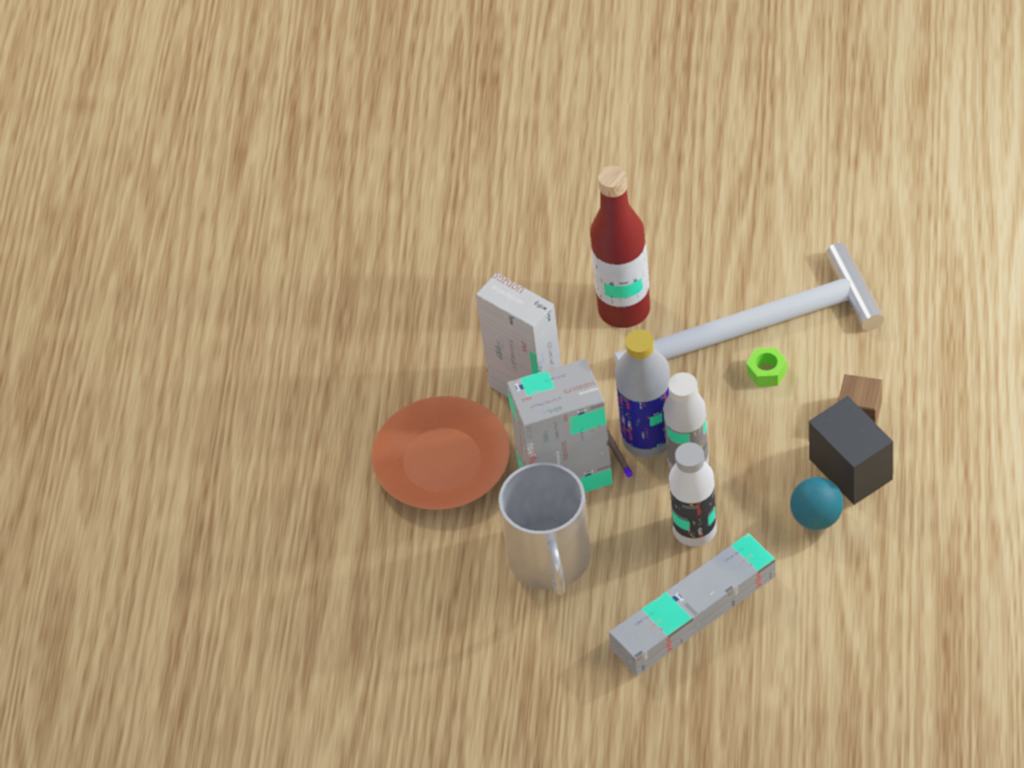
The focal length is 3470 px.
Prompt: Find the distance between the bottle seen at (642, 395) and the nut seen at (766, 358). Report lengths in m.
Response: 0.21

Prompt: Distance from the spot at (633, 324) to the box seen at (516, 332) (m)?
Response: 0.21

Prompt: what is distance of the bottle seen at (642, 395) to the camera
Report lengths in m.
Response: 3.69

Prompt: Work out how far the nut seen at (766, 358) is from the camera's viewpoint. Report lengths in m.
Response: 3.84

Prompt: The spot at (498, 303) from the spot at (882, 480), distance (m)?
Response: 0.45

Prompt: how far away is the spot at (163, 528) from the camera in this shot
Report lengths in m.
Response: 3.78

